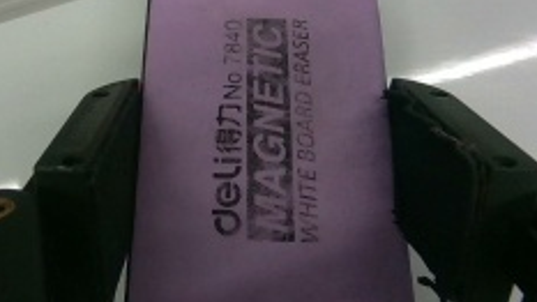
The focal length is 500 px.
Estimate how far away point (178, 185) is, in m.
0.09
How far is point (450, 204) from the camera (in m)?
0.07
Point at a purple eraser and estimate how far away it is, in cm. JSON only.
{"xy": [273, 291], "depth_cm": 7.9}
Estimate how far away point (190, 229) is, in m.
0.08
